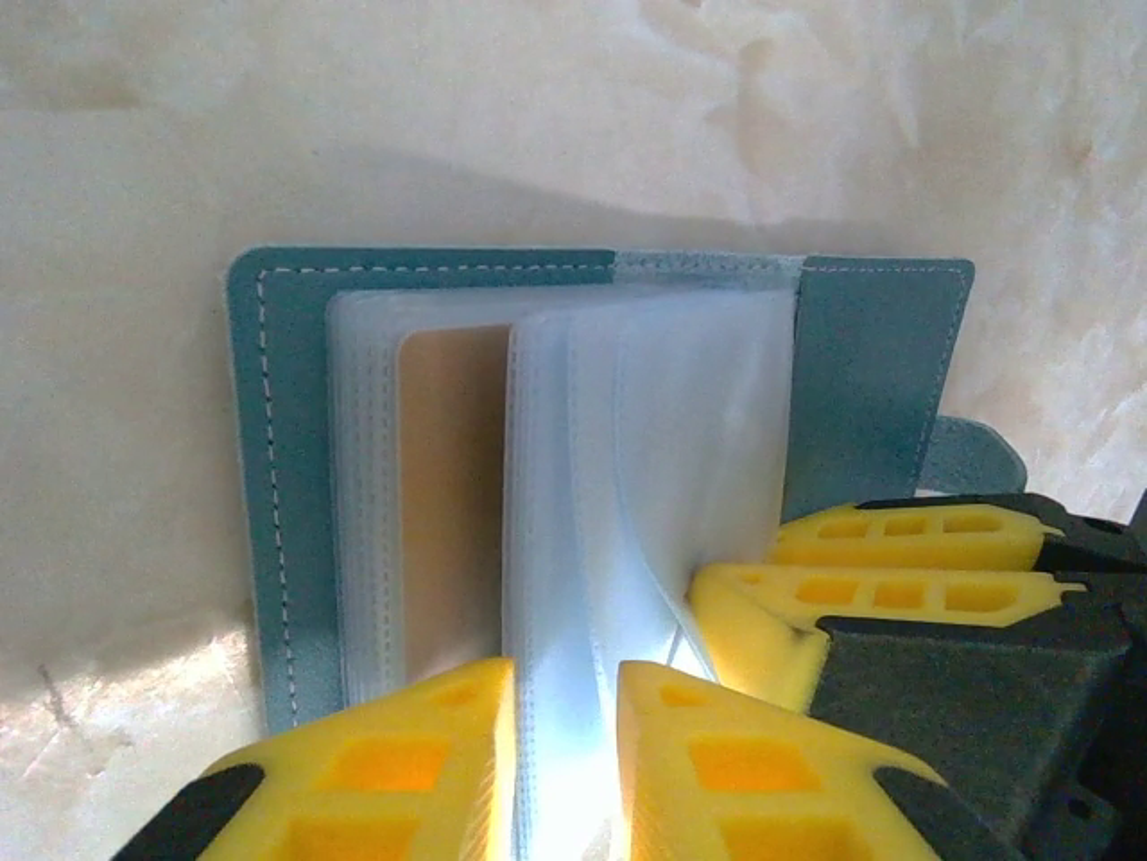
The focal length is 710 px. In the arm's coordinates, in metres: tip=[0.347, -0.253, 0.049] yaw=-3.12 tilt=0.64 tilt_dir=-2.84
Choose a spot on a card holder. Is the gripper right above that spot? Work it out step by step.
Card holder: pixel (287, 467)
Spot straight below the gripper: (523, 654)
Offset right in the image: about -0.025 m
Offset up in the image: about 0.029 m
Image right, in the arm's axes = (cos(yaw), sin(yaw)) = (cos(-3.12), sin(-3.12)) = (-1.000, -0.022)
Image up, in the arm's axes = (-sin(yaw), cos(yaw)) = (0.022, -1.000)
Move = offset right * image right + offset up * image up = -0.025 * (-1.000, -0.022) + 0.029 * (0.022, -1.000) = (0.026, -0.028) m
Goal = tip + move = (0.347, -0.253) + (0.026, -0.028) = (0.373, -0.281) m
Distance to move = sqrt(0.026^2 + (-0.028)^2) = 0.038 m
Lined up (within 0.02 m)? 0.038 >= 0.02, so no
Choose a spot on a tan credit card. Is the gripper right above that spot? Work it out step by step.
Tan credit card: pixel (448, 503)
Spot straight below the gripper: (523, 654)
Offset right in the image: about -0.008 m
Offset up in the image: about 0.024 m
Image right, in the arm's axes = (cos(yaw), sin(yaw)) = (cos(-3.12), sin(-3.12)) = (-1.000, -0.022)
Image up, in the arm's axes = (-sin(yaw), cos(yaw)) = (0.022, -1.000)
Move = offset right * image right + offset up * image up = -0.008 * (-1.000, -0.022) + 0.024 * (0.022, -1.000) = (0.009, -0.024) m
Goal = tip + move = (0.347, -0.253) + (0.009, -0.024) = (0.356, -0.277) m
Distance to move = sqrt(0.009^2 + (-0.024)^2) = 0.026 m
Lined up (within 0.02 m)? 0.026 >= 0.02, so no
